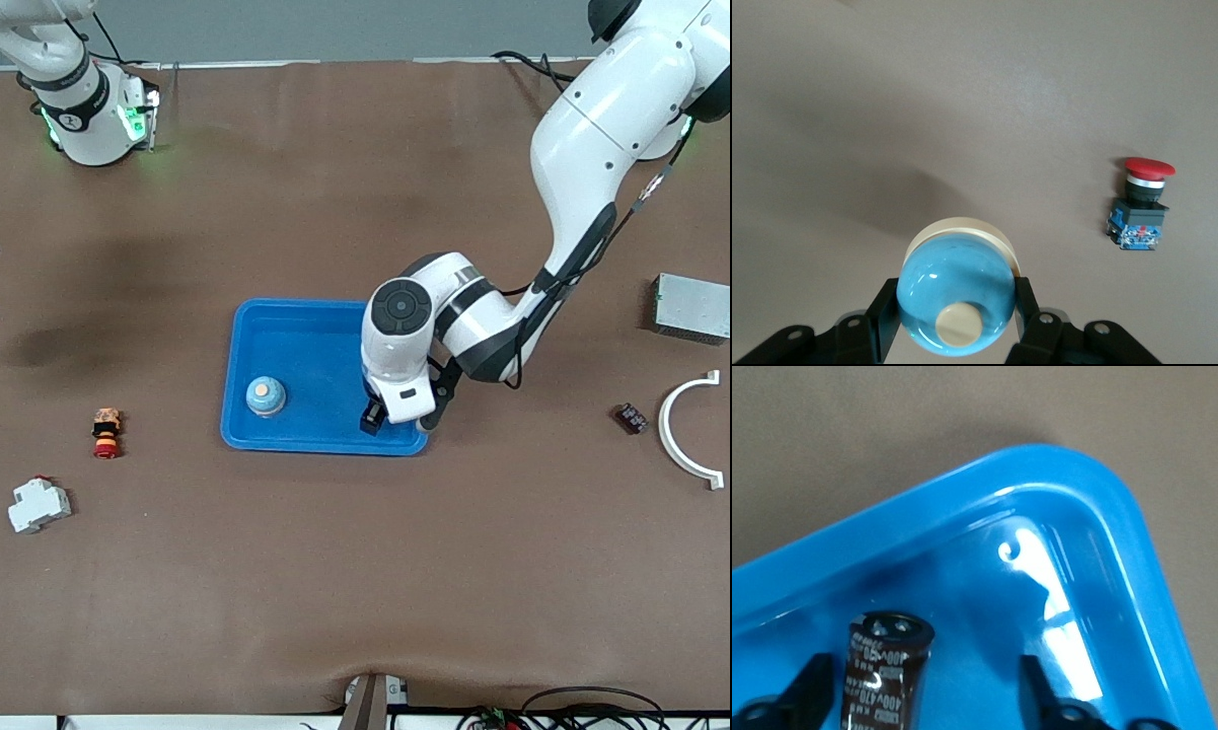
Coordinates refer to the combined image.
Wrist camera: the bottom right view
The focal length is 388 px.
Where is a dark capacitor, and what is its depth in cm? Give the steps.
Pixel: (883, 686)
Endpoints: (844, 688), (915, 696)
Size in the image = sqrt((915 - 844)**2 + (696 - 688)**2) = 71 px
True size ~ 2.4 cm
Depth = focal length * true size / size in the image = 388 * 2.4 / 71 = 13.1 cm
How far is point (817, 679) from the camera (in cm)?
13.7
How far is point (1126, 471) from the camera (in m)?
0.145
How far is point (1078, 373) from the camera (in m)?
0.139
